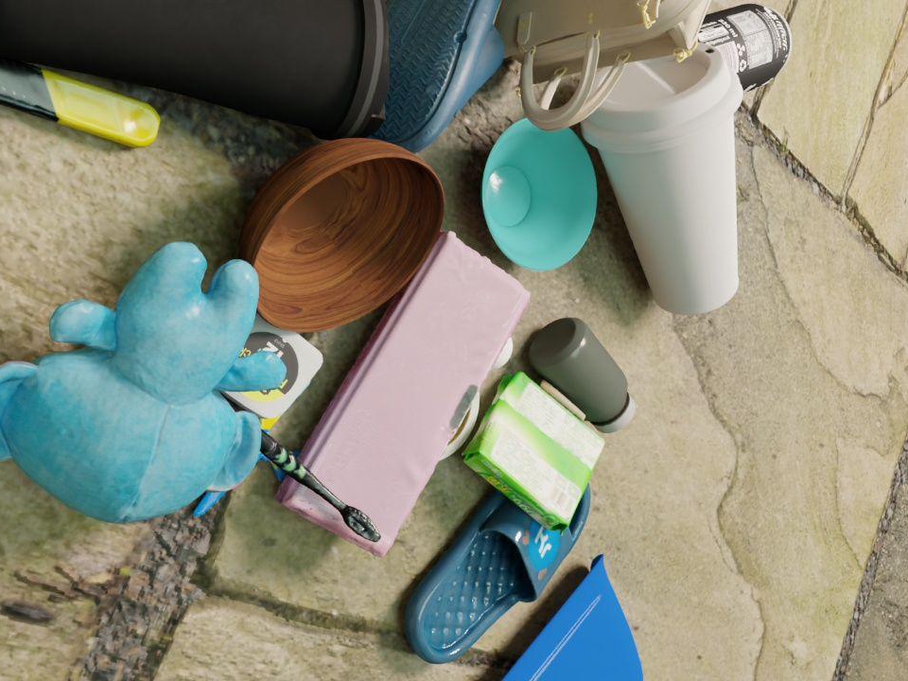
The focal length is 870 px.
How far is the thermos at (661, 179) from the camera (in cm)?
76.0
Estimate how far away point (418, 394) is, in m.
0.624
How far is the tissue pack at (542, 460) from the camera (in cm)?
72.5
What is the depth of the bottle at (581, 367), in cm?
76.6
